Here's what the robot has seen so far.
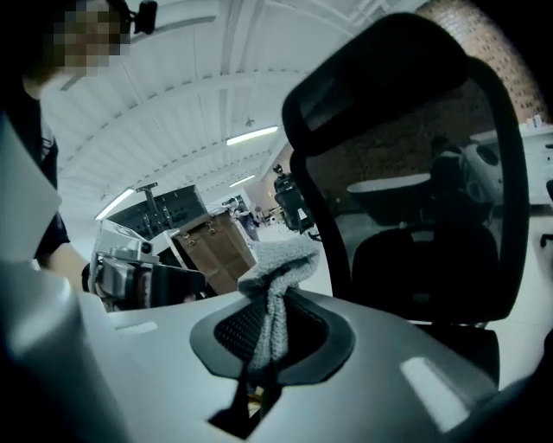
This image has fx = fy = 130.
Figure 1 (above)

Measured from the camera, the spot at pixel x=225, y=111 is 1871 mm away.
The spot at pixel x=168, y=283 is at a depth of 139 mm.
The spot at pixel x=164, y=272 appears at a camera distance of 141 mm.
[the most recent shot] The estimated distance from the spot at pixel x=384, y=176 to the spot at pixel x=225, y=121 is 2964 mm.
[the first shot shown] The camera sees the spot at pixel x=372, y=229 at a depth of 241 mm.
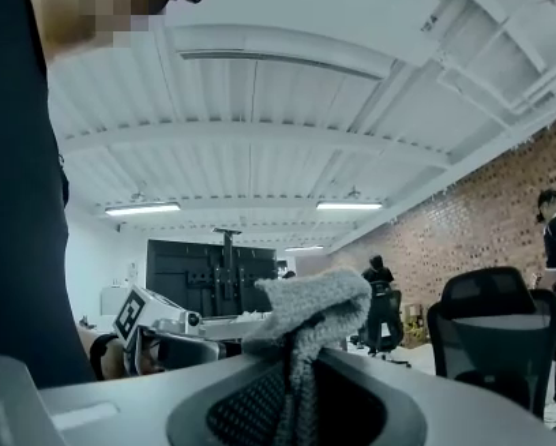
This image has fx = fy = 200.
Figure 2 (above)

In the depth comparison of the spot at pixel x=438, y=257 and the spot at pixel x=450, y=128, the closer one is the spot at pixel x=450, y=128.
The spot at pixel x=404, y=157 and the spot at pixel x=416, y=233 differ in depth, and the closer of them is the spot at pixel x=404, y=157.
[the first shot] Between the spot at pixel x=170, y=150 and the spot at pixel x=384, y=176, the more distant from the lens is the spot at pixel x=170, y=150.
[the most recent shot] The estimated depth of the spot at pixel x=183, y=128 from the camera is 2045 mm.
